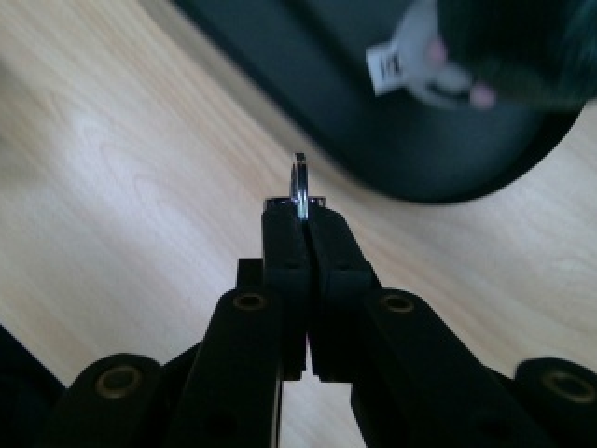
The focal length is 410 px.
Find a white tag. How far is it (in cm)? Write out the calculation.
Location: (383, 58)
Edge pixels: (379, 46), (392, 90)
Span in pixels = √((392 − 379)² + (90 − 46)²) = 46 px
True span ≈ 2.7 cm
Depth = focal length × true span ÷ span in pixels = 410 × 2.7 ÷ 46 = 24.1 cm
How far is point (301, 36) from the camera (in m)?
0.241
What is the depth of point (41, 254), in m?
0.268
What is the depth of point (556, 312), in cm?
24.8
